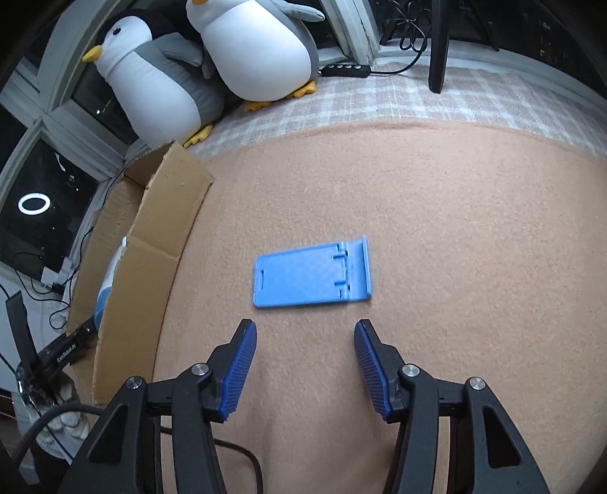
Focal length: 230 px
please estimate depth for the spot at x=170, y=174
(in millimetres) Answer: I'd estimate 176 mm.
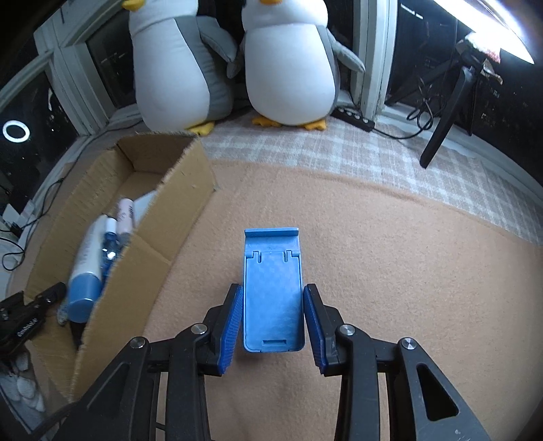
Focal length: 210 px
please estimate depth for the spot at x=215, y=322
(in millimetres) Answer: I'd estimate 83 mm.
